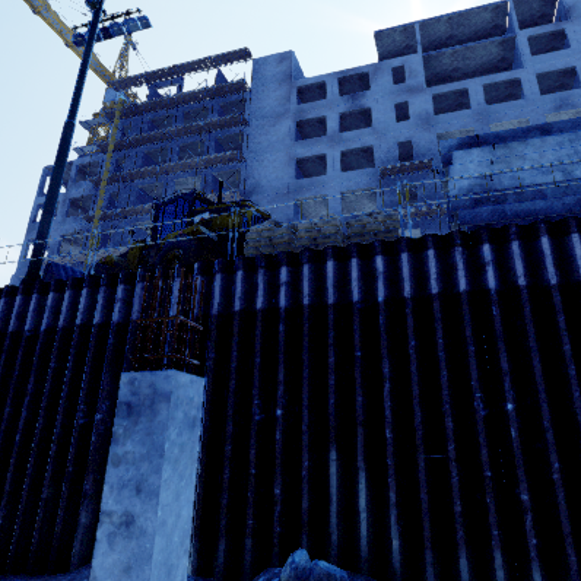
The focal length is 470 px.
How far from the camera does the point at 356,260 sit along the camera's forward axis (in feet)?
30.4

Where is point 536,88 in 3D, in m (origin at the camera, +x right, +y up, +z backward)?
(19.22, 15.89, -34.45)

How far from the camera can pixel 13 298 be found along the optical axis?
12.2 m

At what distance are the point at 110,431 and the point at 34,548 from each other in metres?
2.44

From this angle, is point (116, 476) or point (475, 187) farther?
point (475, 187)

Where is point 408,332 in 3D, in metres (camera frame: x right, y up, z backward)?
(2.16, -0.72, -8.49)

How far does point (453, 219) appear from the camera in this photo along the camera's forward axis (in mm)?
10064

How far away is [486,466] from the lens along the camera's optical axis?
24.4ft

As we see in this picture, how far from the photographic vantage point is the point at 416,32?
40.0 m

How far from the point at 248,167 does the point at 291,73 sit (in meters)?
10.5

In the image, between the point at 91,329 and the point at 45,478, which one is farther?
the point at 91,329

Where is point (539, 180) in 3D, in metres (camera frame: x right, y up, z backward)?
(5.12, 2.29, -9.19)

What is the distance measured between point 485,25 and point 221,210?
39498 millimetres

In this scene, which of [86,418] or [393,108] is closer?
[86,418]

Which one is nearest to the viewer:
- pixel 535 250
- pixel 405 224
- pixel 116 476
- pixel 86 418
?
pixel 116 476

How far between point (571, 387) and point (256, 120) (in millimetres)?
40340

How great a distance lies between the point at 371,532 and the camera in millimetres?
7805

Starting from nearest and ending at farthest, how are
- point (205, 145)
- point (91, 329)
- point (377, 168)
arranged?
1. point (91, 329)
2. point (377, 168)
3. point (205, 145)

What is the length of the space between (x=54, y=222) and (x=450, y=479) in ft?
159

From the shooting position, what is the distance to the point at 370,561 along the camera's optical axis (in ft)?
25.1

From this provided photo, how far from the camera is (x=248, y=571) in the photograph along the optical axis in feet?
27.0

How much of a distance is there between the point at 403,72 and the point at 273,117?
12600mm

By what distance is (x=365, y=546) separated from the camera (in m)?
7.72
